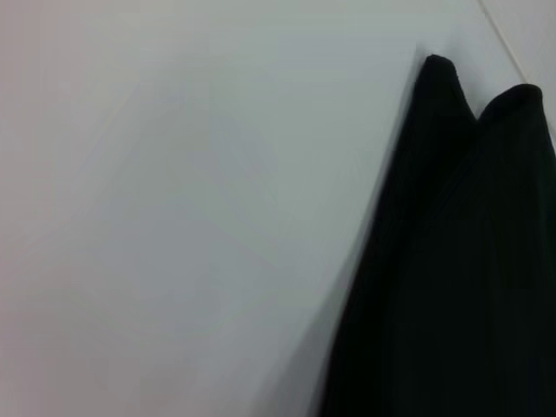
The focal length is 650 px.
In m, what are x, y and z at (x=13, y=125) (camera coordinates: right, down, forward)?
(-0.057, -0.018, 0.142)

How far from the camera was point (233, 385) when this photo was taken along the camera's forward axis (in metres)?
0.179

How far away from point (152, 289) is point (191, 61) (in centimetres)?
6.5

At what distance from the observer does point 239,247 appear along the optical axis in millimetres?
188

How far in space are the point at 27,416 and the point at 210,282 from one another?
0.189 feet

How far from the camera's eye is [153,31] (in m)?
0.176

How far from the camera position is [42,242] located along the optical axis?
14.4 cm

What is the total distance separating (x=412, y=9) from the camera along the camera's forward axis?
0.920 feet

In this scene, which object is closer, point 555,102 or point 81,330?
point 81,330

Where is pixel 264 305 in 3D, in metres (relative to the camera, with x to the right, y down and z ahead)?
(-0.004, 0.028, 0.192)

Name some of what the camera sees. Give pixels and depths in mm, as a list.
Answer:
- smooth pale desk (149,213): 166 mm

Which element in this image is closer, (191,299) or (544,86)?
(191,299)

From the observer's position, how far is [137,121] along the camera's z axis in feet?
0.549

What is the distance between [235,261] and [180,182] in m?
0.028

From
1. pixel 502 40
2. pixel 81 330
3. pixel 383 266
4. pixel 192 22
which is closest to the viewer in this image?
pixel 81 330

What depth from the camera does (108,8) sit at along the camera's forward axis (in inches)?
6.51

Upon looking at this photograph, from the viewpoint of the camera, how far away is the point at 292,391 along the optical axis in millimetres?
195

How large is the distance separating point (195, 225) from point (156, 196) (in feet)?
0.047
